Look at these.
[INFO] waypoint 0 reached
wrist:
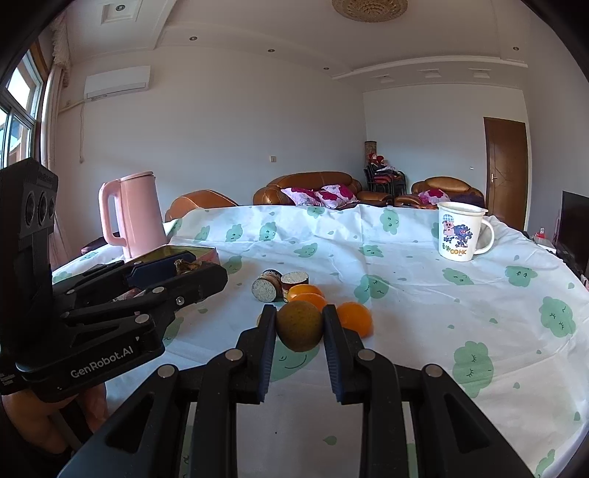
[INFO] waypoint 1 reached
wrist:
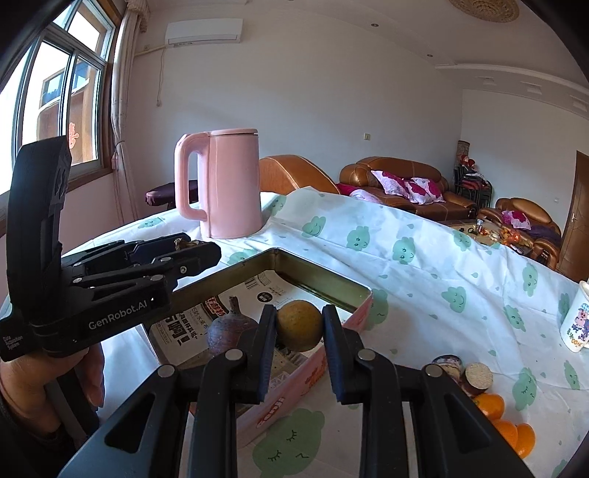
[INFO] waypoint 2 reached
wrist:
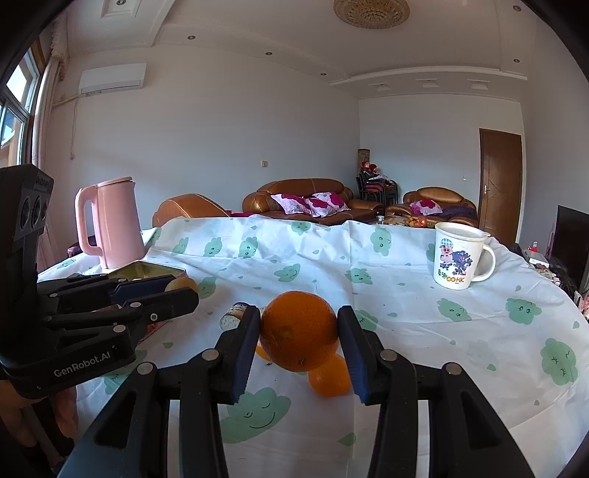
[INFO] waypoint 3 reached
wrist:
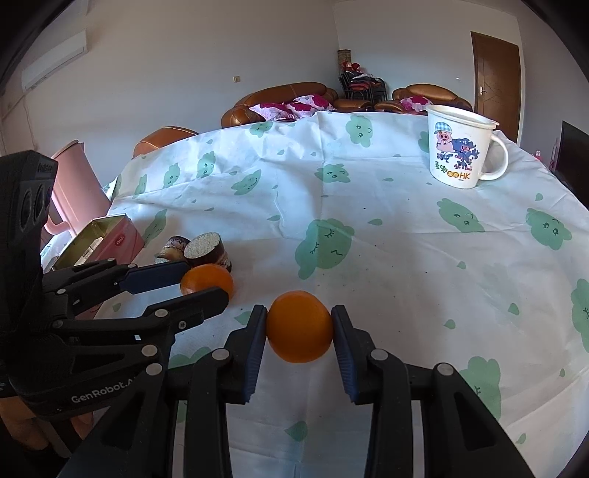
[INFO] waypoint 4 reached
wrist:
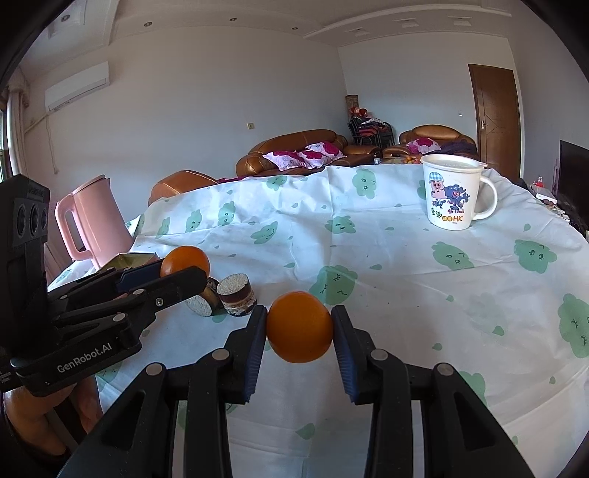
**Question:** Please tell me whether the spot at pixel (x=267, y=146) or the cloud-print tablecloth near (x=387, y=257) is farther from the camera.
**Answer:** spot at pixel (x=267, y=146)

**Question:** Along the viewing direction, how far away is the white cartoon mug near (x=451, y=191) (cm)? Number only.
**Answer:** 24.1

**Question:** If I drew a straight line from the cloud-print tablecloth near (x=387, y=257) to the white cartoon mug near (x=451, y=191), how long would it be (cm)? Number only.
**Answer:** 13.3

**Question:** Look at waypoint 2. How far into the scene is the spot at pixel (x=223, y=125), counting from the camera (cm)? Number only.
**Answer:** 241.9

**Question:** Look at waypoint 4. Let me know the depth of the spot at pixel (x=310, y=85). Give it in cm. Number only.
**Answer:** 313.8

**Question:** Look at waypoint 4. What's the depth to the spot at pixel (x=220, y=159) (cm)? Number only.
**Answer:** 254.0

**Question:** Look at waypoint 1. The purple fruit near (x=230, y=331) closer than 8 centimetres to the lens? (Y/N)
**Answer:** N

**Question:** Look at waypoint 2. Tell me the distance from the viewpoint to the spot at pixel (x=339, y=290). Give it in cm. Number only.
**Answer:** 31.4

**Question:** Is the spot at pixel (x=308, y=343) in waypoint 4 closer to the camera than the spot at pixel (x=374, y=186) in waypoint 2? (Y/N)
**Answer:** Y

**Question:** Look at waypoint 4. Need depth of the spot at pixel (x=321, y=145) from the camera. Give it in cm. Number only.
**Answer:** 296.2

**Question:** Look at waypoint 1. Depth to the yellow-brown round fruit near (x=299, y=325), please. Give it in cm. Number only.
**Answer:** 10.5

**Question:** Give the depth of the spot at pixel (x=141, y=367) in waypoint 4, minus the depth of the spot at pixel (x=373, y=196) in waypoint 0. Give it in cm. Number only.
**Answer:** -330.0

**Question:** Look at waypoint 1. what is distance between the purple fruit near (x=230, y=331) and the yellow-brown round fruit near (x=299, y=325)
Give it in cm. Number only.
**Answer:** 9.1

